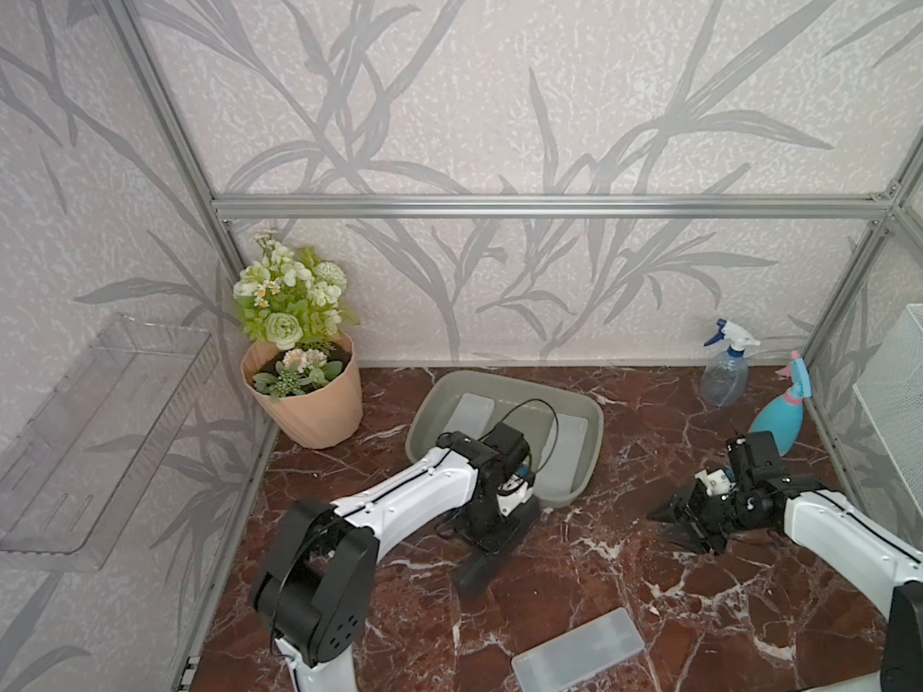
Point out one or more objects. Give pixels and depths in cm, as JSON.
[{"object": "clear spray bottle blue nozzle", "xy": [725, 379], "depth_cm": 116.7}, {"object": "potted artificial flower plant", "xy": [306, 371], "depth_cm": 95.7}]
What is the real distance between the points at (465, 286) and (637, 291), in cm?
35.6
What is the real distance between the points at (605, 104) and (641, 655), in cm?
86.1
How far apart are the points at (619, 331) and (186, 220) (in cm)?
84.9
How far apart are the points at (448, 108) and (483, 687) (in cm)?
89.2
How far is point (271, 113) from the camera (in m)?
0.863
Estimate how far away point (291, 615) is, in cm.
48.5
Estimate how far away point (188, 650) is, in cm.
88.9
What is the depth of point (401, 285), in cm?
111.6
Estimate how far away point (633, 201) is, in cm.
98.3
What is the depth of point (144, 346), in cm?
80.7
